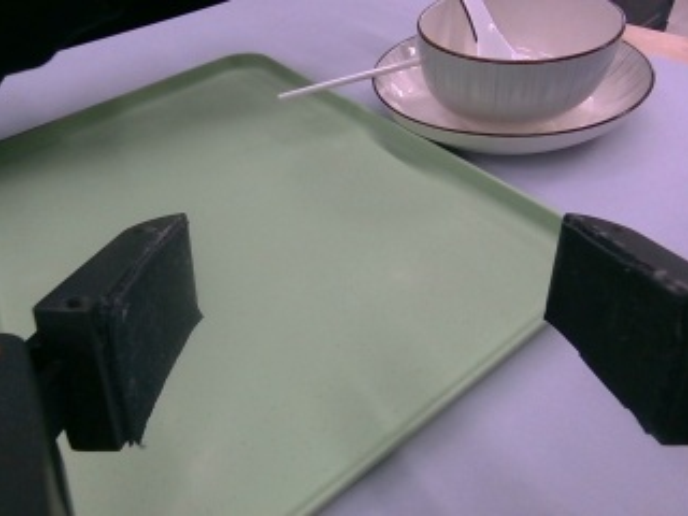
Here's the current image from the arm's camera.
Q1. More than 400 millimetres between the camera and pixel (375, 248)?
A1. no

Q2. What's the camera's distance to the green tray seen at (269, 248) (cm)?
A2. Around 26.0 centimetres.

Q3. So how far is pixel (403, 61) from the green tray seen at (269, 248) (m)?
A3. Straight line: 0.200 metres.

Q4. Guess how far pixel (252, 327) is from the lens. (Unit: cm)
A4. 22.1 centimetres, roughly.

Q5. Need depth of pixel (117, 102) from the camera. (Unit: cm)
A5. It's roughly 39.8 centimetres from the lens.

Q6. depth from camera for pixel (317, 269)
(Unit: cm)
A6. It's 24.3 centimetres away.

